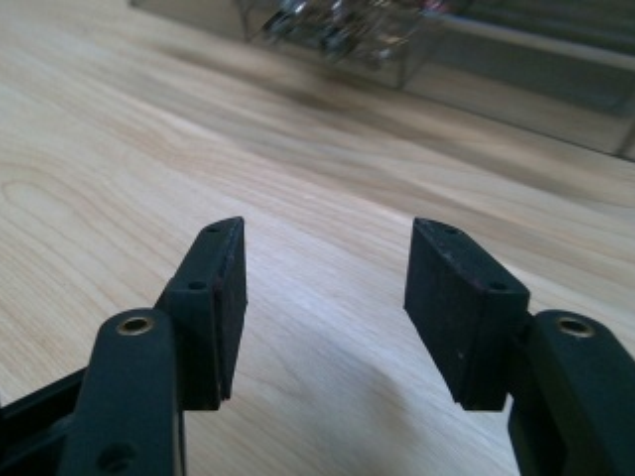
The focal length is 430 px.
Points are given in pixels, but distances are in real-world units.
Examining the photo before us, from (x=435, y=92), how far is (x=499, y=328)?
105 millimetres

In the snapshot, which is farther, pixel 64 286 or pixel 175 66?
pixel 175 66

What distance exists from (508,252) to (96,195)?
0.156 metres

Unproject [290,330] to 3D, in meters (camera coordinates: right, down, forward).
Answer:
(-0.008, 0.028, 0.130)

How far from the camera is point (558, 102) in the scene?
134 mm

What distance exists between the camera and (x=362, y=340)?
0.423 ft

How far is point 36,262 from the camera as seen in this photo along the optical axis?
0.478 ft

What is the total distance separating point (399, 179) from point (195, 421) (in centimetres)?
11.4

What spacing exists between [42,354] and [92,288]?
0.081 feet

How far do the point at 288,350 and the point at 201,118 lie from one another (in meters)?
0.124

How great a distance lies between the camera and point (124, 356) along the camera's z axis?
0.060 metres

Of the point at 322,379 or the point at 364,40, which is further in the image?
the point at 364,40

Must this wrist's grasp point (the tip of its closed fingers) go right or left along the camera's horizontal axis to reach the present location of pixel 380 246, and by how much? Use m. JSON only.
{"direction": "right", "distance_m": 0.019}

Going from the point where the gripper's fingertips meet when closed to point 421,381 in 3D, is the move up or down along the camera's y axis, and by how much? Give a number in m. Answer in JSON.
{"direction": "down", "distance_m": 0.033}

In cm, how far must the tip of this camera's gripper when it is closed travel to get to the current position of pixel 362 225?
4.8

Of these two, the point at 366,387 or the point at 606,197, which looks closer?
the point at 366,387

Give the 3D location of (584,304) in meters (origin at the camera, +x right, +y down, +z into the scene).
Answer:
(0.082, 0.021, 0.138)

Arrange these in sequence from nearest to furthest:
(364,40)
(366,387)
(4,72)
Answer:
(366,387) → (364,40) → (4,72)

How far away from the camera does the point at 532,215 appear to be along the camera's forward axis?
16.1 centimetres

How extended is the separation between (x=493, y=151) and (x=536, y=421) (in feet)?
0.457

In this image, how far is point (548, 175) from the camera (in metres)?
0.175

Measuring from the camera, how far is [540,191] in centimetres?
16.9

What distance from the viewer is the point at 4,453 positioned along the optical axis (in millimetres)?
55

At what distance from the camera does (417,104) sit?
205mm

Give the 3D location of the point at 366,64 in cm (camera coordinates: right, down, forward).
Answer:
(1.7, -6.3, 15.8)

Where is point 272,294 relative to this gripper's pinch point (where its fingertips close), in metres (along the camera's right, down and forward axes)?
(-0.017, 0.012, 0.026)

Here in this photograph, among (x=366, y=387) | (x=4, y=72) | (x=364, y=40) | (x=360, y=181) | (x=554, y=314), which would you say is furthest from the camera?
(x=4, y=72)
